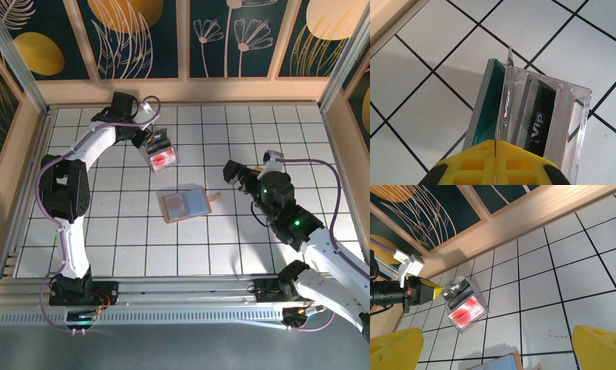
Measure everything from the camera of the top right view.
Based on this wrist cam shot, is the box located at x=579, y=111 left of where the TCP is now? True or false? False
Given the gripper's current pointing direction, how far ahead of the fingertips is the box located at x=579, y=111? About 9.2 cm along the axis.
